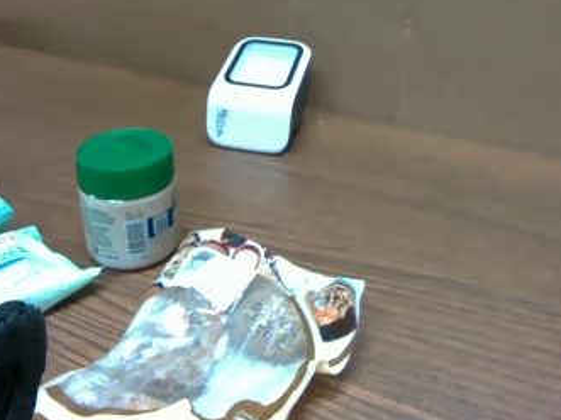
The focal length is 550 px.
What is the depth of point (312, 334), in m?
0.314
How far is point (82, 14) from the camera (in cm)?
81.2
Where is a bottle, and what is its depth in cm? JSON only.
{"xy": [124, 156], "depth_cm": 37.2}
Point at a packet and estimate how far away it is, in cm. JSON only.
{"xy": [7, 268], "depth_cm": 34.5}
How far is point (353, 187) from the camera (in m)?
0.513
